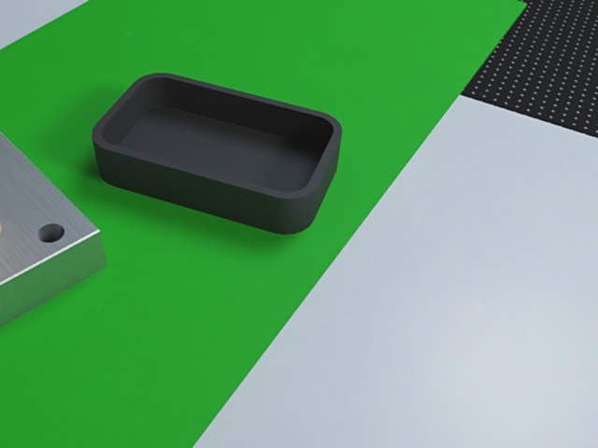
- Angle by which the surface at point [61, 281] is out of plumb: 0°
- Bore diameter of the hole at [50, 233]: 1.0 cm
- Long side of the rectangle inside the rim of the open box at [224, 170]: 9.6 cm
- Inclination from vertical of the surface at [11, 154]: 90°
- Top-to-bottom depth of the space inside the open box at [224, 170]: 1.8 cm
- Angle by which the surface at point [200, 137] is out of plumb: 90°
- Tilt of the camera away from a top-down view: 44°
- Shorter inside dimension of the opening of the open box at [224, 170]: 5.5 cm
